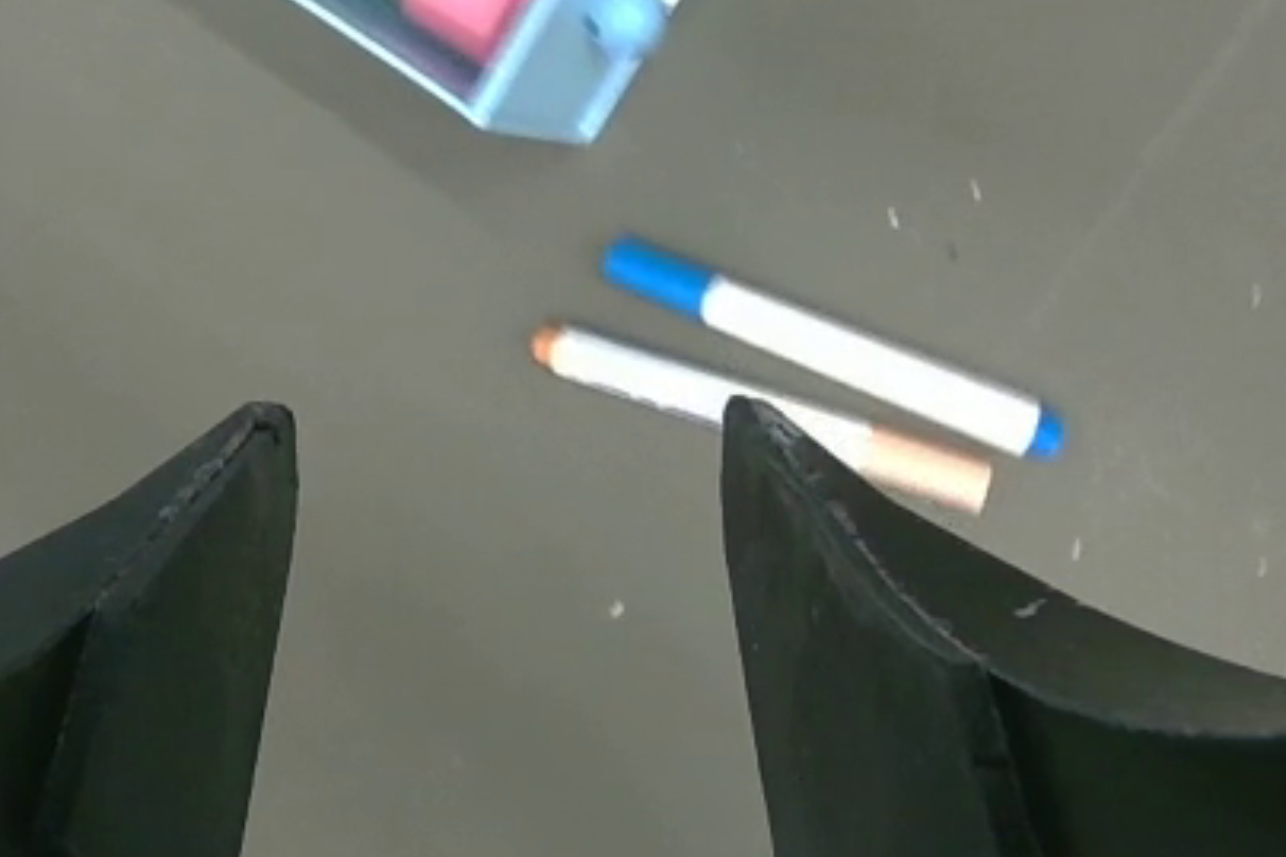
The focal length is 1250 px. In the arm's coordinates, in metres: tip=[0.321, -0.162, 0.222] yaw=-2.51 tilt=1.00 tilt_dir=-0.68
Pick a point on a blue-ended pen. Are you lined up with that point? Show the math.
Blue-ended pen: pixel (845, 352)
Spot straight below the gripper: (794, 395)
Error right in the picture ≈ 0.014 m
Error up in the picture ≈ 0.012 m
Picture right, in the arm's axes = (cos(yaw), sin(yaw)) = (cos(-2.51), sin(-2.51)) = (-0.807, -0.590)
Picture up, in the arm's axes = (-sin(yaw), cos(yaw)) = (0.590, -0.807)
Move = error right * picture right + error up * picture up = 0.014 * (-0.807, -0.590) + 0.012 * (0.590, -0.807) = (-0.004, -0.018) m
Goal = tip + move = (0.321, -0.162) + (-0.004, -0.018) = (0.317, -0.180) m
Distance to move = sqrt((-0.004)^2 + (-0.018)^2) = 0.018 m
Lined up (within 0.02 m)? 0.018 < 0.02, so yes
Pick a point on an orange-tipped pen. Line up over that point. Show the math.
Orange-tipped pen: pixel (647, 374)
Spot straight below the gripper: (794, 395)
Error right in the picture ≈ -0.038 m
Error up in the picture ≈ 0.007 m
Picture right, in the arm's axes = (cos(yaw), sin(yaw)) = (cos(-2.51), sin(-2.51)) = (-0.807, -0.590)
Picture up, in the arm's axes = (-sin(yaw), cos(yaw)) = (0.590, -0.807)
Move = error right * picture right + error up * picture up = -0.038 * (-0.807, -0.590) + 0.007 * (0.590, -0.807) = (0.035, 0.017) m
Goal = tip + move = (0.321, -0.162) + (0.035, 0.017) = (0.356, -0.145) m
Distance to move = sqrt(0.035^2 + 0.017^2) = 0.039 m
Lined up before moving (within 0.02 m)? 0.039 >= 0.02, so no
